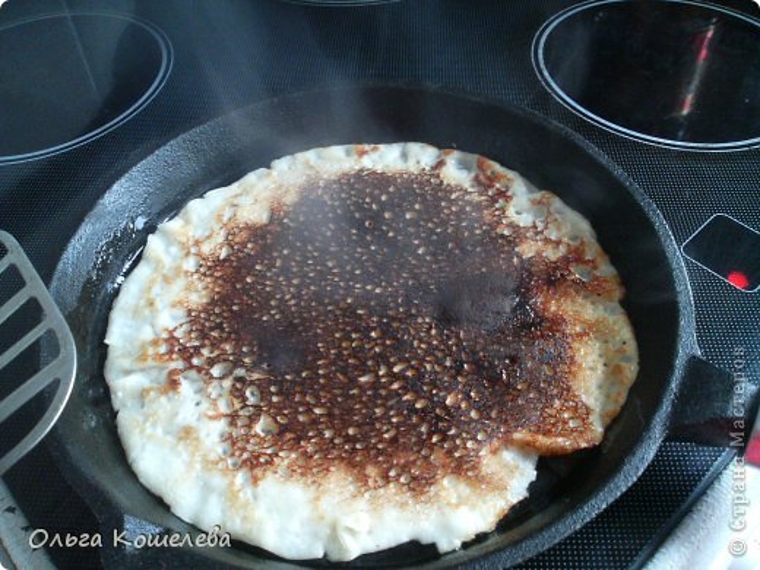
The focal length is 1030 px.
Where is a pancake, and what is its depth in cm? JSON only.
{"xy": [364, 350], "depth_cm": 42.1}
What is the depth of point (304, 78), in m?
0.577
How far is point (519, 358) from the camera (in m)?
0.415
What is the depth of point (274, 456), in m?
0.396
